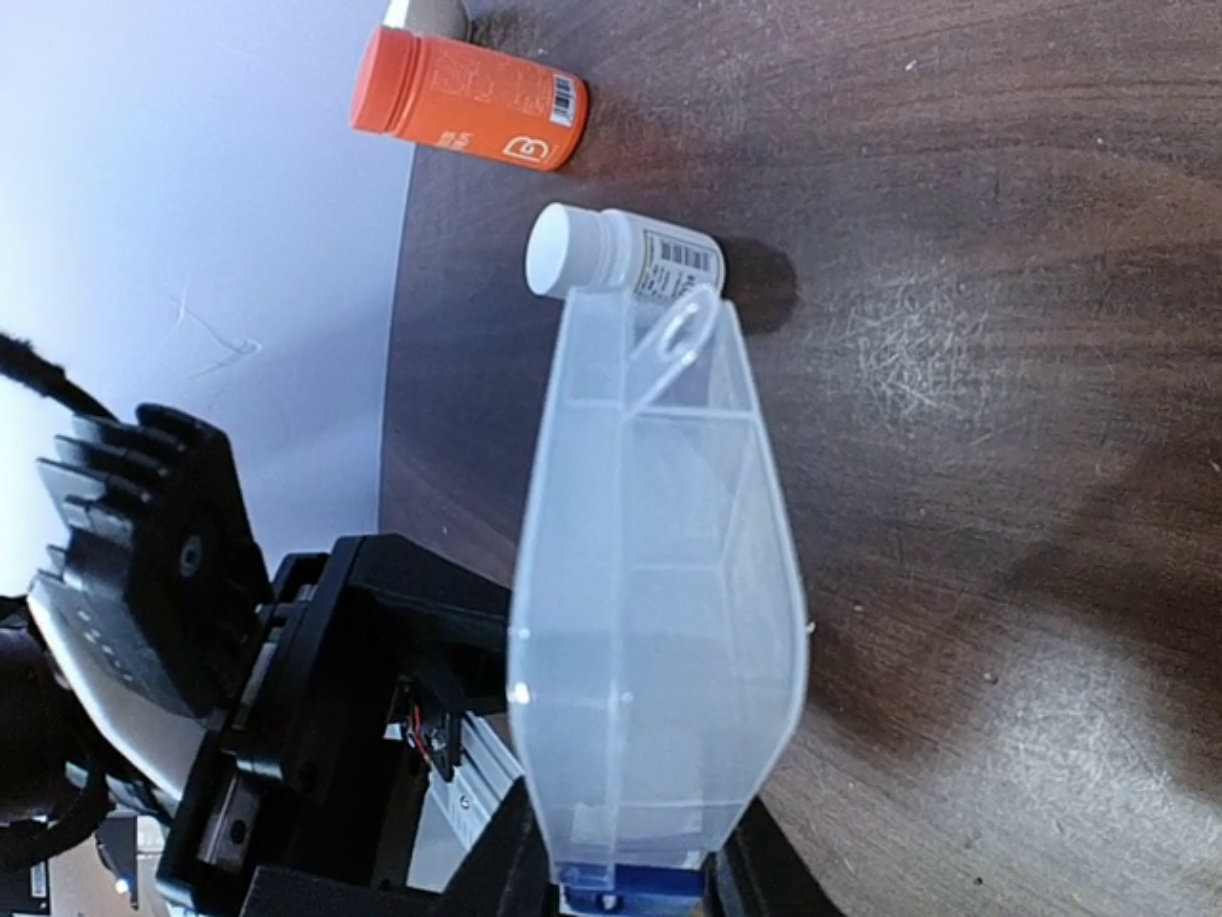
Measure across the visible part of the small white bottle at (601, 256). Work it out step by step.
True size: about 6.4 cm
Edge pixels: (527, 247), (724, 271)
Size in the image = sqrt((724 - 527)^2 + (271 - 247)^2) = 198 px
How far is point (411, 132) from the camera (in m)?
0.259
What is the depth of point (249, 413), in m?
0.573
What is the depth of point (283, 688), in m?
0.131
